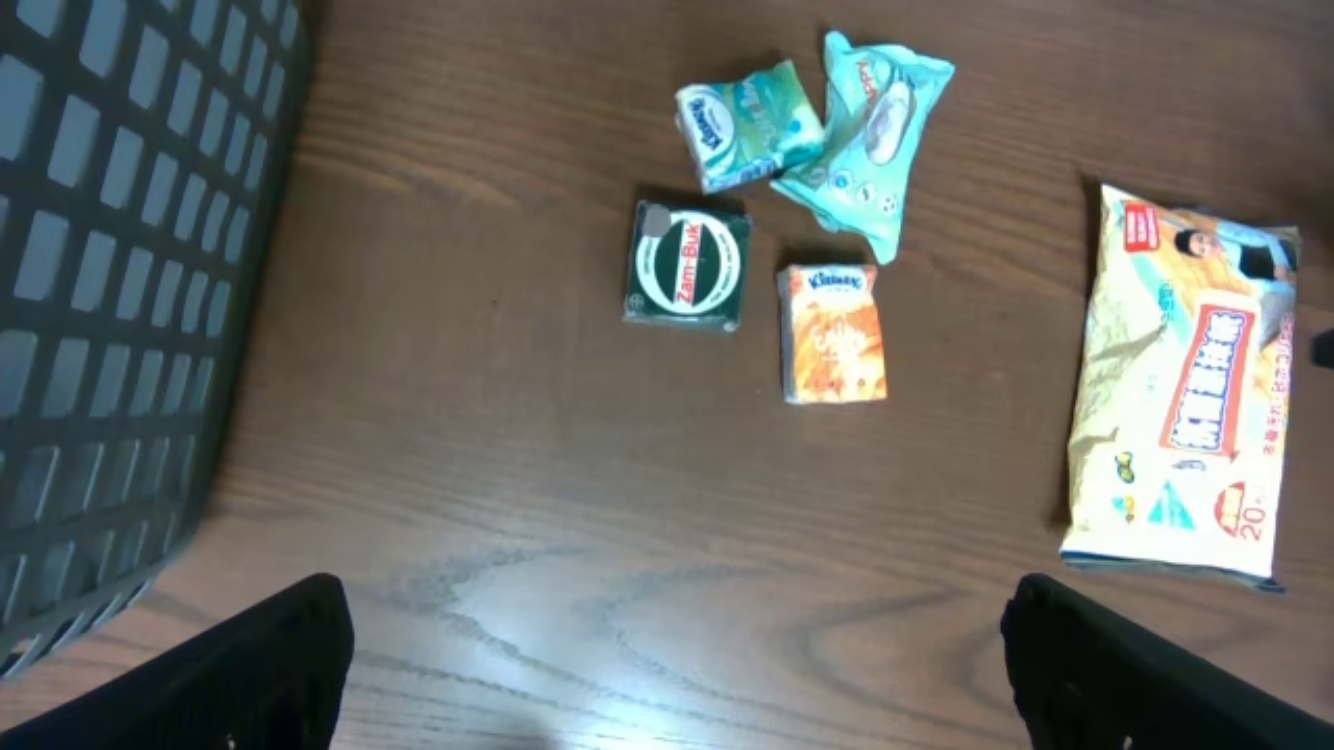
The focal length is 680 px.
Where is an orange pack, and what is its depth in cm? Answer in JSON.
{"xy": [830, 315], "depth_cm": 35.7}
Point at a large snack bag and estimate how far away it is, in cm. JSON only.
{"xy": [1189, 330], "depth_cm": 37.9}
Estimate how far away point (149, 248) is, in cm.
25.0
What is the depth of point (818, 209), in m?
0.368
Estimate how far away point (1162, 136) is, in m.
0.419
